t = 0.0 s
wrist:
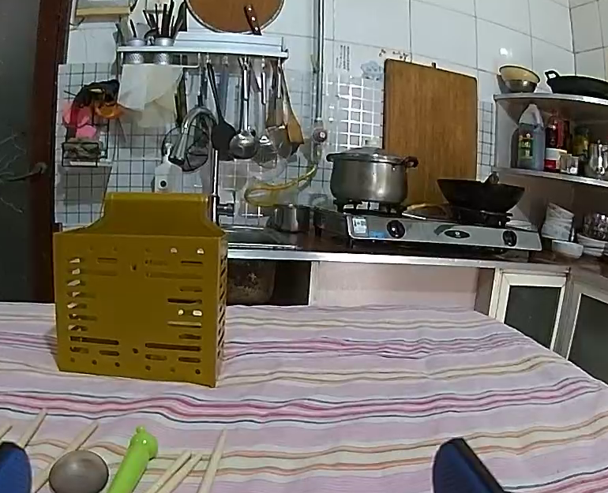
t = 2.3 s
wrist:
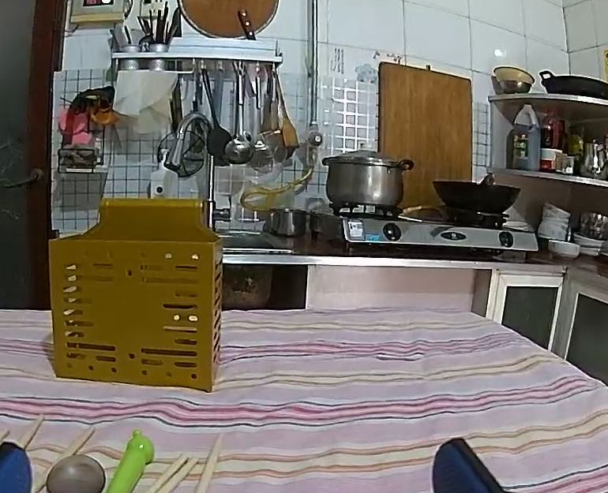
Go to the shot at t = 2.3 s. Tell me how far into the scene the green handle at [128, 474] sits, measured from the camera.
251 millimeters.
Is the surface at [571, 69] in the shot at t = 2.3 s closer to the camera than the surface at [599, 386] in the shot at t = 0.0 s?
No.
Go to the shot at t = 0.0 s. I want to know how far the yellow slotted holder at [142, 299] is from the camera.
401 millimeters.
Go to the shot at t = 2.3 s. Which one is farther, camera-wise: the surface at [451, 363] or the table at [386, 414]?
The surface at [451, 363].
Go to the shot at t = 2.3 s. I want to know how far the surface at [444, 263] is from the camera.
1346 millimeters.
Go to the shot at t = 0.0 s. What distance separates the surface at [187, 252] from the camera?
399 millimeters.
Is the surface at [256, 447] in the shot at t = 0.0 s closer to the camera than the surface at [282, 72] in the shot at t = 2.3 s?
Yes.
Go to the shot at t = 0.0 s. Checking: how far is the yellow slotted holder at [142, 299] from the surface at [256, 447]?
169 millimeters.
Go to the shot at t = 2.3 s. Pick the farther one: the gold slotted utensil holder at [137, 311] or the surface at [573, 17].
The surface at [573, 17].
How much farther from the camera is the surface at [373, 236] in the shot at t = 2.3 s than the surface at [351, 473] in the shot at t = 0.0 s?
1081 millimeters.
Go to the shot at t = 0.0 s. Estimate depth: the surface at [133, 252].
397 millimeters.
